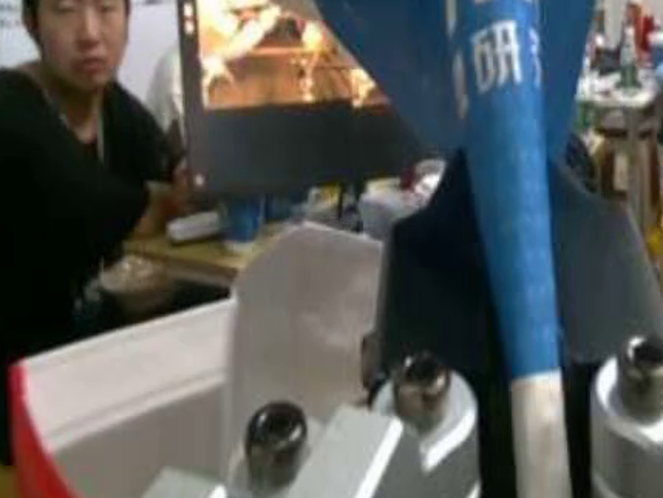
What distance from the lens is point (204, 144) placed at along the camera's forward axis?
1390mm

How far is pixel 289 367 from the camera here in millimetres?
463

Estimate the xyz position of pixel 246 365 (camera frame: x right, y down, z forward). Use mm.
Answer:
(-46, 48, 442)

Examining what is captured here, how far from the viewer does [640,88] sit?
2.615m

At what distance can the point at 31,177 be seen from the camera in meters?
1.564

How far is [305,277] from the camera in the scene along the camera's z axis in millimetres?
469

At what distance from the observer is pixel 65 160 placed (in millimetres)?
1575

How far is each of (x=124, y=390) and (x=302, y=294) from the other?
134 mm

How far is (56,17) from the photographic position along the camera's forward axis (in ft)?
5.125

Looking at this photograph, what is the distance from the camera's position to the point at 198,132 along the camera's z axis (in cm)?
137.8

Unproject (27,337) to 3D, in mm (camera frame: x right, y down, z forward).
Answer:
(-620, 132, 1677)

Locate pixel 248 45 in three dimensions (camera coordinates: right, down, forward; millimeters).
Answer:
(-146, -273, 1360)

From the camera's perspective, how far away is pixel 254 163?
4.617 feet
